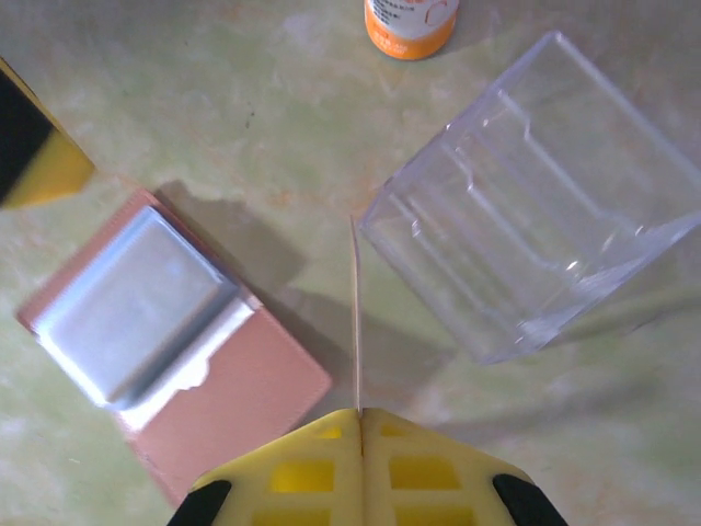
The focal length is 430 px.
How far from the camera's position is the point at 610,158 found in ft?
0.795

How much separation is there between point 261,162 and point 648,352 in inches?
9.56

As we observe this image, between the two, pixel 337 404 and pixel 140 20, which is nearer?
pixel 337 404

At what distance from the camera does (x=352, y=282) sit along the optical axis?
0.795ft

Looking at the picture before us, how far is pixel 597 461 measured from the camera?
0.228 meters

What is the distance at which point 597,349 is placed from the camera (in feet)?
0.765

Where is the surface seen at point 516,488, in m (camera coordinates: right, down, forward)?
(0.023, 0.032, 0.060)

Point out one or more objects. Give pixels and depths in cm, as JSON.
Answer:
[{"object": "thin card", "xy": [356, 319], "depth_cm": 24.0}, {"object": "card holder", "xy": [175, 351], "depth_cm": 23.1}, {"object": "worktop", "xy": [164, 110], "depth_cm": 25.7}]

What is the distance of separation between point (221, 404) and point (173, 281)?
0.235ft

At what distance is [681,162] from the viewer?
240 millimetres

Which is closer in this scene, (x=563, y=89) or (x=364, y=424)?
(x=364, y=424)

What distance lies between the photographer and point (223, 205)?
250 millimetres

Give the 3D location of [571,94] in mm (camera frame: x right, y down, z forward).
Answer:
(127, -99, 247)

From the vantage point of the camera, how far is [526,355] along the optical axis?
0.768 ft

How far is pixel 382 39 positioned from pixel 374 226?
0.104m

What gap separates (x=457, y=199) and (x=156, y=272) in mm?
173

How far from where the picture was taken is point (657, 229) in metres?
0.238

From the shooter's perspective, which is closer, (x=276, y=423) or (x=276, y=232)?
(x=276, y=423)
